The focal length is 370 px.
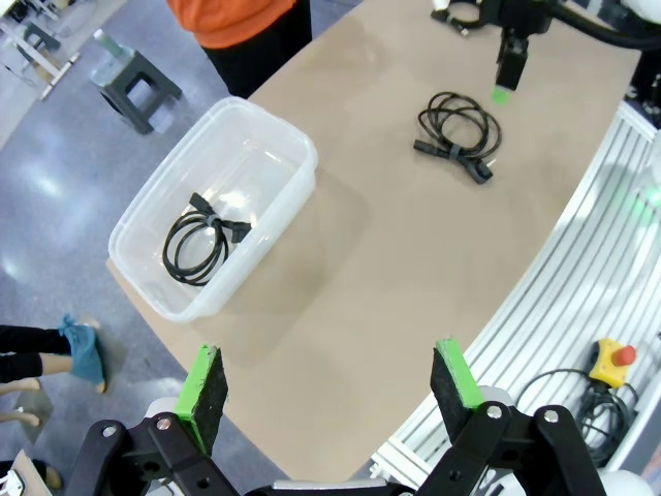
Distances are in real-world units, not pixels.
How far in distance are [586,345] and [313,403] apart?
1.787 ft

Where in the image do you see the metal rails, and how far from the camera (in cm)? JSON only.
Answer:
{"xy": [589, 237], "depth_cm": 65.7}

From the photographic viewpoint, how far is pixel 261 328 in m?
0.58

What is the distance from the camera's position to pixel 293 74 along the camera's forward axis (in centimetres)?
69.5

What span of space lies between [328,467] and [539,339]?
45.5 centimetres

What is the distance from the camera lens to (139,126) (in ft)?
5.97

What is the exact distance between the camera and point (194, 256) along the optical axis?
61.4 cm

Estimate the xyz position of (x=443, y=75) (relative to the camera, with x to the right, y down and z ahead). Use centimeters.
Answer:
(22.2, -34.5, 63.9)

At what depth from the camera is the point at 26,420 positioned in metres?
1.52

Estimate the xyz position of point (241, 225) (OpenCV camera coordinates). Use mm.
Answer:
(-137, -47, 580)

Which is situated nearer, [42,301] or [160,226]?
[160,226]

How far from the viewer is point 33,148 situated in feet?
6.93

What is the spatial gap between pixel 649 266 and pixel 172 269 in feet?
3.19

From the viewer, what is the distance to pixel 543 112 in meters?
0.59

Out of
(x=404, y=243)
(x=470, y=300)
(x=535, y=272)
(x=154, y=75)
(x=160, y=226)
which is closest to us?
(x=470, y=300)

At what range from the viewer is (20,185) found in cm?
204.9

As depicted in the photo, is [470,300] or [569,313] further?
[569,313]

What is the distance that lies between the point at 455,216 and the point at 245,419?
1.525 feet
